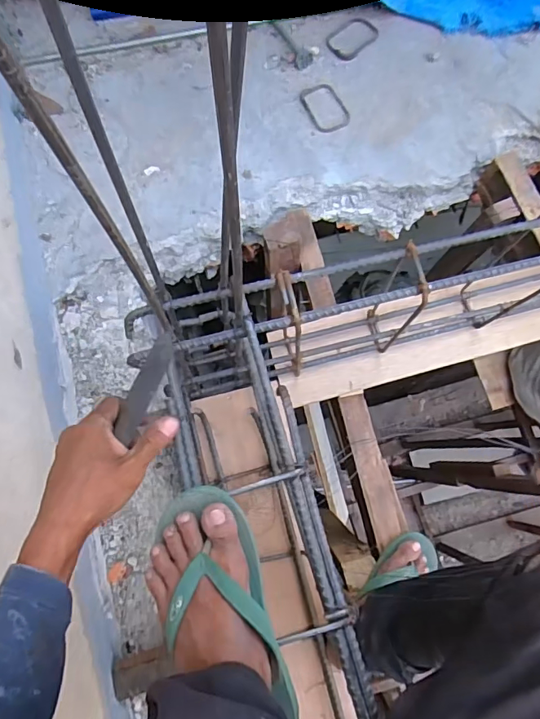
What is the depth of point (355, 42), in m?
1.15
